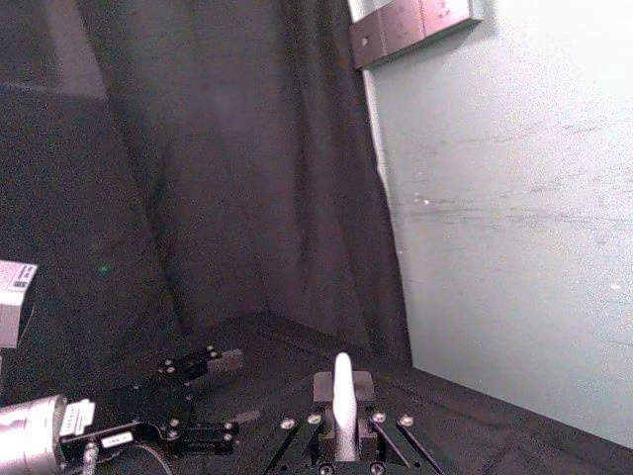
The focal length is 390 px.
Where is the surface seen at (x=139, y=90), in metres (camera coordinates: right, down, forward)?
(-0.321, -0.269, 0.705)

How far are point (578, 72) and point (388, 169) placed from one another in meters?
0.393

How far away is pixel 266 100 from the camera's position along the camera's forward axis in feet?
2.635

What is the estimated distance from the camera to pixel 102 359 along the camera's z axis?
28.33 inches

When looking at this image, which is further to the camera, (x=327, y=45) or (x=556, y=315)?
(x=327, y=45)

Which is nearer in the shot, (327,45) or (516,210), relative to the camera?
(516,210)

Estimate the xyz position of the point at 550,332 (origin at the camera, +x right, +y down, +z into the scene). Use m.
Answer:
(0.413, 0.167, 0.681)

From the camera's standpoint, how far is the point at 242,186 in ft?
2.688

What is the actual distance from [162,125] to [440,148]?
1.756ft

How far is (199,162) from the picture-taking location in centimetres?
77.6

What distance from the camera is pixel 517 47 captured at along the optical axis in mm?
608

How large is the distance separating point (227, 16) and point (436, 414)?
2.517 feet

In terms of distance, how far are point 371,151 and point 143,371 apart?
2.045 ft

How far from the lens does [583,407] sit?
2.198ft

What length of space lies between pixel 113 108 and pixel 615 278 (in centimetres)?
87.0

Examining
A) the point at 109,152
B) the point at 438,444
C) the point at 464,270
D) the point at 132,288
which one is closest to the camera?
the point at 438,444

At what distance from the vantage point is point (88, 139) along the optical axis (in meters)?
0.672

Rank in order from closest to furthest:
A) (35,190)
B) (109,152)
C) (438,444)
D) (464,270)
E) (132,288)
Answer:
(438,444) < (35,190) < (109,152) < (132,288) < (464,270)

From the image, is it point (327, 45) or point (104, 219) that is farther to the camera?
point (327, 45)

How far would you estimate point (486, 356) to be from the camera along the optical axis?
0.796 m

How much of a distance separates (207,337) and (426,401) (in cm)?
47.3

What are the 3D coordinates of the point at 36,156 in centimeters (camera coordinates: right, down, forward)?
(-46.2, -13.4, 63.7)

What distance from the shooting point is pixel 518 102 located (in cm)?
62.7
